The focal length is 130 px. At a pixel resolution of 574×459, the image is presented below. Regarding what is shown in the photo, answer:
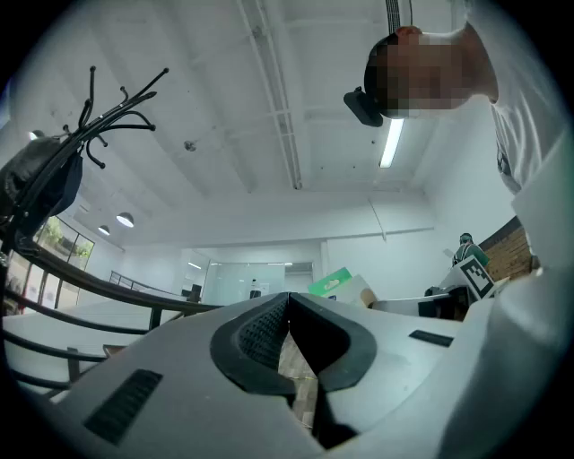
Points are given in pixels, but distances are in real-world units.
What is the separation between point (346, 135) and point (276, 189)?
219.7cm

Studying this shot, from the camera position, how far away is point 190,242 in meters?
3.44

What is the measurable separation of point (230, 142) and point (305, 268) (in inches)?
189.74

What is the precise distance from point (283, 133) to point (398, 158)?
2.76 metres

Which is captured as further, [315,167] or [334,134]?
[315,167]

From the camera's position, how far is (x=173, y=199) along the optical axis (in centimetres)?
399.2

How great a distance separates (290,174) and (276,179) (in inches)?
24.17

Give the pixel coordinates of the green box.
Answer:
(334, 281)

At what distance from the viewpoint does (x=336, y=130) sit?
2.31 meters

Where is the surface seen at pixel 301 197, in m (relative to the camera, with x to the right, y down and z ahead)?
(0.347, -0.807, 3.414)

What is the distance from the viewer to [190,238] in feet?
11.54

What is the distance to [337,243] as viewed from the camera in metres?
2.73

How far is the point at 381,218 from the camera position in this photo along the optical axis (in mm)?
2765

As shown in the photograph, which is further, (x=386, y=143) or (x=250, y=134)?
(x=250, y=134)

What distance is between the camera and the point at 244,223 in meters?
3.35

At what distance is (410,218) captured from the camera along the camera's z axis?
2621 mm

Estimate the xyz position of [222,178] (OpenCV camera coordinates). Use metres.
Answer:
(-1.908, -1.470, 3.612)

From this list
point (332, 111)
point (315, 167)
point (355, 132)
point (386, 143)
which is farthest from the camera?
point (315, 167)
